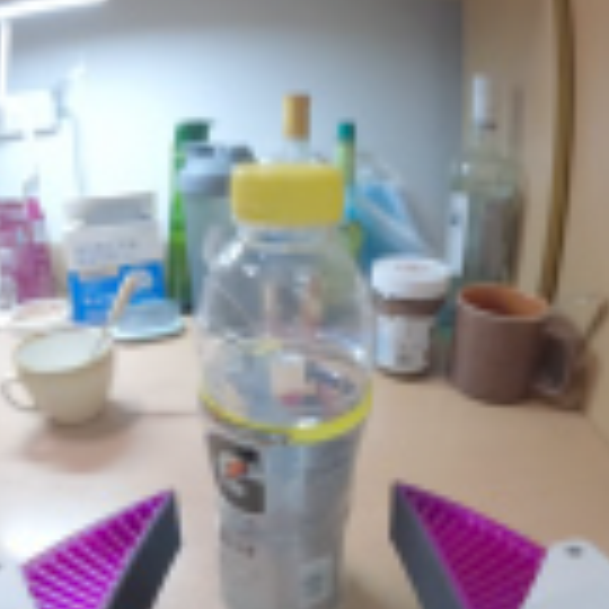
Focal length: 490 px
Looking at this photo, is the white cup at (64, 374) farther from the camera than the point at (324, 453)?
Yes.

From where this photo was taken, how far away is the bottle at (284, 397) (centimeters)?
Roughly 16.9 centimeters.

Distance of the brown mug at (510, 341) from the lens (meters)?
Roughly 0.438 meters.

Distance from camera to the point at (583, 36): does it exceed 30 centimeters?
Yes.

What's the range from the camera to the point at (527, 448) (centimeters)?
Roughly 39.2 centimeters.

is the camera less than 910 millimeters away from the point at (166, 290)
Yes.

